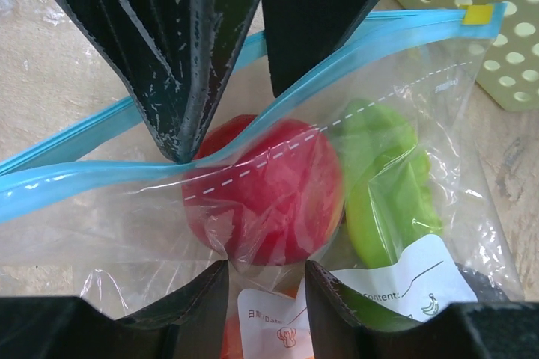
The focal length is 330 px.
With col = int(2 * x / width), which index would the blue zip strip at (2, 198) get, column 1 or column 0?
=> column 0
From the wrist camera's view, which side of the blue zip strip faces toward the gripper: right or left?
=> right
